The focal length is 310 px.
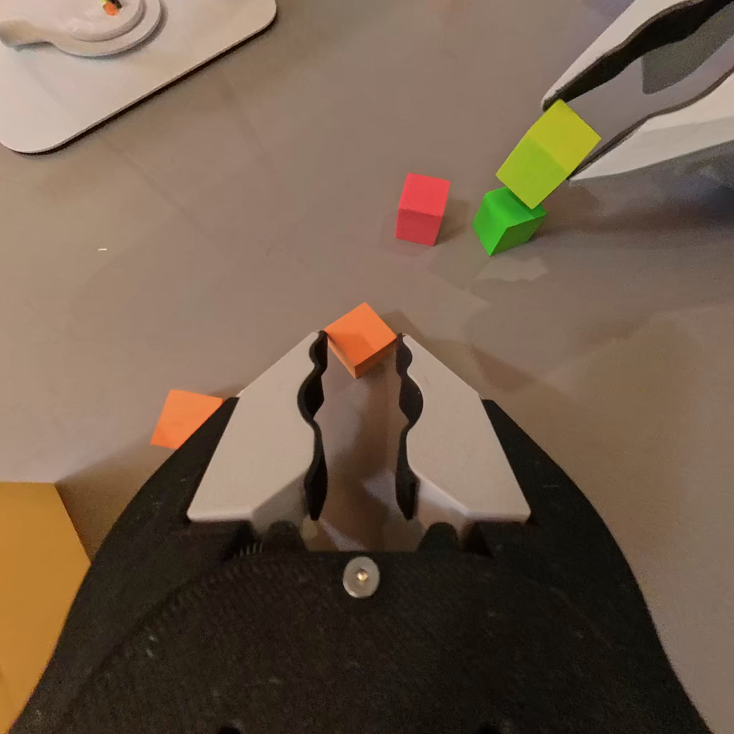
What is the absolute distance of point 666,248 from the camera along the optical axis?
0.19 m

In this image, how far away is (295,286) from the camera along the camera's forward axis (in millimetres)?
184

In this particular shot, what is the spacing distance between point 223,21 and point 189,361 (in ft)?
0.89

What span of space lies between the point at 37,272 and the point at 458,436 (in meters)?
0.26

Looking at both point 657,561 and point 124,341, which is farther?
point 124,341

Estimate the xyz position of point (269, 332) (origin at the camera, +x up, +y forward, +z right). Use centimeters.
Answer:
(2.0, 17.7, -5.6)

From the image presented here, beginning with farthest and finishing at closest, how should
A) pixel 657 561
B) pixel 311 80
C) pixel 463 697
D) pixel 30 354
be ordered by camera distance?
pixel 311 80, pixel 30 354, pixel 657 561, pixel 463 697

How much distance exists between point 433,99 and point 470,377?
208mm

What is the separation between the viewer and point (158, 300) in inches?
7.13

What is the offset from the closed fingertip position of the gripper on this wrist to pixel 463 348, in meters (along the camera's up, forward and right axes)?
(-0.004, 0.022, 0.055)

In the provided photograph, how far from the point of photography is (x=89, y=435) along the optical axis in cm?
16.0

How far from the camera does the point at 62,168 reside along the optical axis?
0.21 meters

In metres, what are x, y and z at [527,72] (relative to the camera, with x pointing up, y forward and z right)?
(0.222, 0.232, 0.121)

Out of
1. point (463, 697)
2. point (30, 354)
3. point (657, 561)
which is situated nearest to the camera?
point (463, 697)

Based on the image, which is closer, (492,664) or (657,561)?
(492,664)

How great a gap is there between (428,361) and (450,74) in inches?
9.86

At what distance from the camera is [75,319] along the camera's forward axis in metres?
0.18

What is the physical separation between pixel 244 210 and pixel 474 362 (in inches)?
6.78

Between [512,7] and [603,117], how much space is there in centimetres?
12.9

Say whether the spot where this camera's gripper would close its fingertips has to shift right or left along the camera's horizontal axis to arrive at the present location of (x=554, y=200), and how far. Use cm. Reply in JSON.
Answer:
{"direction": "right", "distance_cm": 12.3}

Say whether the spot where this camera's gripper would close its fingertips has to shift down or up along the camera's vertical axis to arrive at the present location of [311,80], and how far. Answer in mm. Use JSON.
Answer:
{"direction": "up", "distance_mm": 198}

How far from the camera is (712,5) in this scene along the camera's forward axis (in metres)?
0.11

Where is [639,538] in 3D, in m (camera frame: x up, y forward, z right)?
(-0.083, 0.149, 0.132)

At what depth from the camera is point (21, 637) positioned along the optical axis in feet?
0.33

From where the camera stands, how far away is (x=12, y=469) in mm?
155

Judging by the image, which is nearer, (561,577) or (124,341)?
(561,577)

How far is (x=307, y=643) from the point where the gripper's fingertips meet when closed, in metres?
0.12
